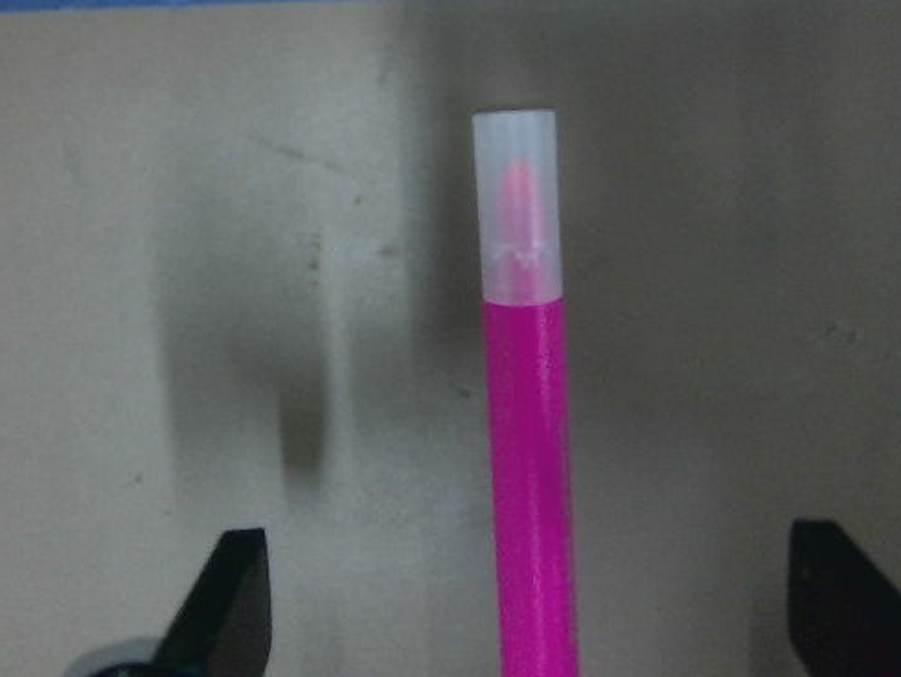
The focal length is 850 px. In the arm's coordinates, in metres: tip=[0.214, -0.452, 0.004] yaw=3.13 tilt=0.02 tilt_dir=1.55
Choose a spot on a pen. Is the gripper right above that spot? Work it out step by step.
Pen: at (515, 138)
Spot straight below the gripper: (520, 528)
Error right in the picture ≈ -0.002 m
Error up in the picture ≈ 0.076 m
Picture right, in the arm's axes = (cos(yaw), sin(yaw)) = (cos(3.13), sin(3.13)) = (-1.000, 0.012)
Picture up, in the arm's axes = (-sin(yaw), cos(yaw)) = (-0.012, -1.000)
Move = error right * picture right + error up * picture up = -0.002 * (-1.000, 0.012) + 0.076 * (-0.012, -1.000) = (0.001, -0.076) m
New position = tip + move = (0.214, -0.452) + (0.001, -0.076) = (0.215, -0.528) m
Distance to move = sqrt(0.001^2 + (-0.076)^2) = 0.076 m
Lined up (within 0.02 m)? 0.076 >= 0.02, so no
